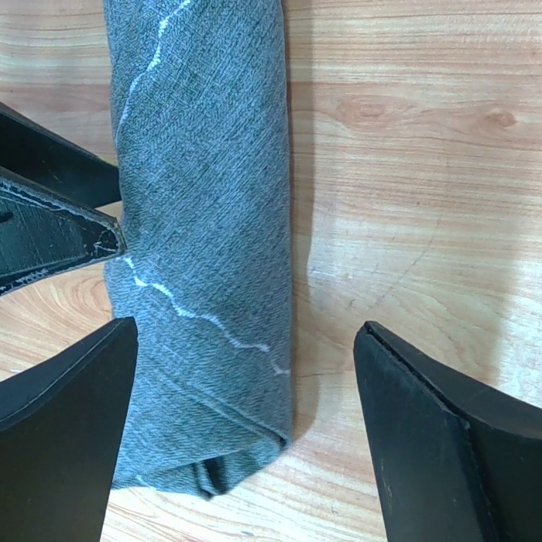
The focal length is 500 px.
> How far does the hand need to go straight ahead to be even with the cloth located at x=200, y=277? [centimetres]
Looks like 2.9 centimetres.
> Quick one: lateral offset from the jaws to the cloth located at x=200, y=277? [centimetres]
Close to 1.5 centimetres to the left.
